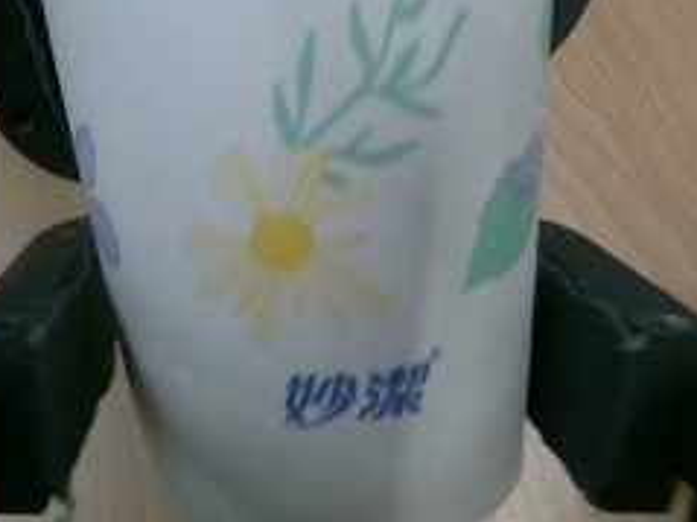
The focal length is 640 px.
[request] Which one is closer up, the spot at 348,368 or the spot at 540,284?
[reply] The spot at 348,368.
[request] the spot at 36,298 or the spot at 517,514 nearer to camera
[reply] The spot at 36,298.
[request] how far between the spot at 36,298 and the spot at 348,368
[reply] 0.034 m.
[request] From where this photo was taken, how far away is the spot at 567,161?
[reply] 0.209 m.
[request] Tell me how far into the scene the spot at 243,325 sits, measured from the camera.
[reply] 0.059 m.
[request] Can you tell how far the spot at 36,56 is from the camera?
[reply] 0.070 m.
[request] How far do you reckon the spot at 36,56 is from the spot at 517,514?
[reply] 0.144 m.
